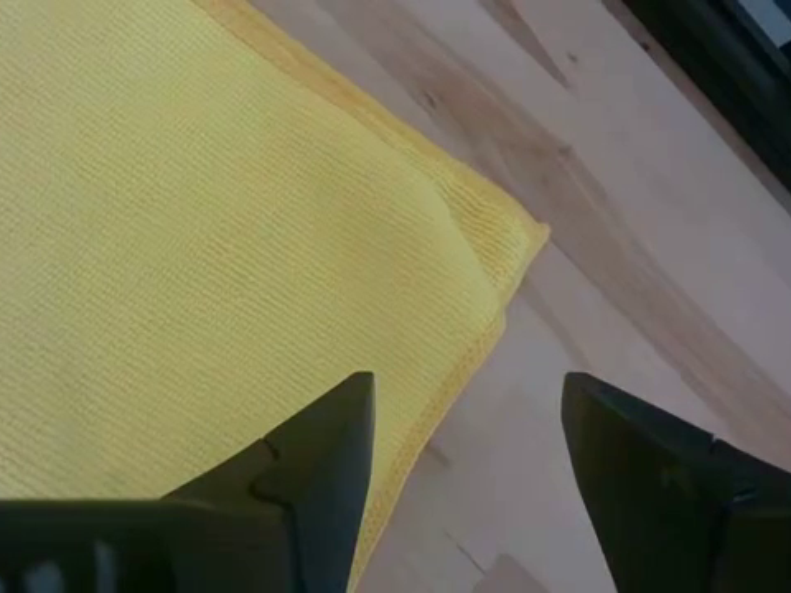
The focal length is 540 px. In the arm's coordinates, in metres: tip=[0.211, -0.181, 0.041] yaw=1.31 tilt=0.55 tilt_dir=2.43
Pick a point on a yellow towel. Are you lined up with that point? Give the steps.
Yellow towel: at (188, 239)
Spot straight below the gripper: (416, 384)
Offset right in the image ≈ -0.065 m
Offset up in the image ≈ 0.041 m
Image right, in the arm's axes = (cos(yaw), sin(yaw)) = (cos(1.31), sin(1.31)) = (0.258, 0.966)
Image up, in the arm's axes = (-sin(yaw), cos(yaw)) = (-0.966, 0.258)
Move = offset right × image right + offset up × image up = -0.065 × (0.258, 0.966) + 0.041 × (-0.966, 0.258) = (-0.056, -0.052) m
New position = tip + move = (0.211, -0.181) + (-0.056, -0.052) = (0.155, -0.233) m
Length of the move = √((-0.056)² + (-0.052)²) = 0.076 m
Lined up (within 0.02 m)? 0.076 ≥ 0.02, so no
